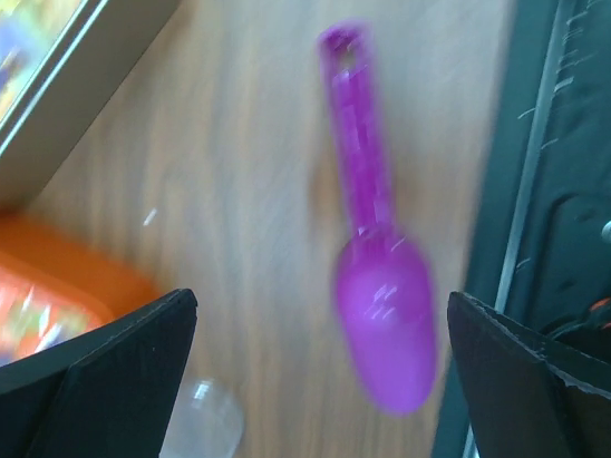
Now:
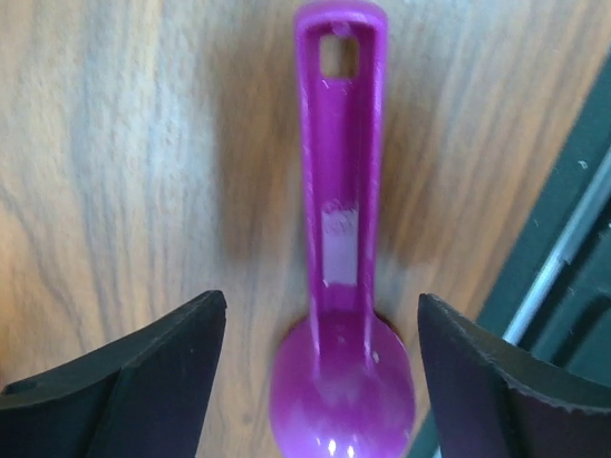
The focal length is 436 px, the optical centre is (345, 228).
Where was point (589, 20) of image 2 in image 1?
[490, 16]
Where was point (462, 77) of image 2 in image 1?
[423, 61]
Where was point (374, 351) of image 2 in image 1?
[397, 238]
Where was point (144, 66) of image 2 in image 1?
[249, 86]
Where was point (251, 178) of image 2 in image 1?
[310, 142]
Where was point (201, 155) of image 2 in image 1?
[281, 132]
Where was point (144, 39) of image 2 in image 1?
[249, 72]
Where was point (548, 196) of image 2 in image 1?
[500, 128]
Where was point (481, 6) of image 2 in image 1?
[424, 21]
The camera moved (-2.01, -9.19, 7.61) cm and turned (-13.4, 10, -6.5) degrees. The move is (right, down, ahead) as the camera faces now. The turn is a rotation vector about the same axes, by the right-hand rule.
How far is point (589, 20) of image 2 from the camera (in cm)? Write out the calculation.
Match in image 1: (490, 16)
Lens distortion: small
Corrected for the turn = (490, 16) rotated by (13.4, -10, 6.5) degrees = (455, -97)
Parallax in x = 455 - 589 = -134 px
Pixels from centre = 455 - 345 = 110 px
Depth = (focal length × move right - pixels from centre × move ahead) / parallax = (436 × (-2.01) - 110 × 7.61) / (-134) = (-876.36 - 837.1) / (-134) = -1713.46 / (-134) = 12.8 cm
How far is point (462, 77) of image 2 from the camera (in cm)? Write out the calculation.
Match in image 1: (423, 61)
Lens distortion: small
Corrected for the turn = (423, 61) rotated by (13.4, -10, 6.5) degrees = (377, -58)
Parallax in y = -58 - 77 = -135 px
Pixels from centre = -58 - 228 = -286 px
Depth = (focal length × move down - pixels from centre × move ahead) / parallax = (436 × (-9.19) - (-286) × 7.61) / (-135) = (-4006.84 - (-2176.46)) / (-135) = -1830.38 / (-135) = 13.6 cm
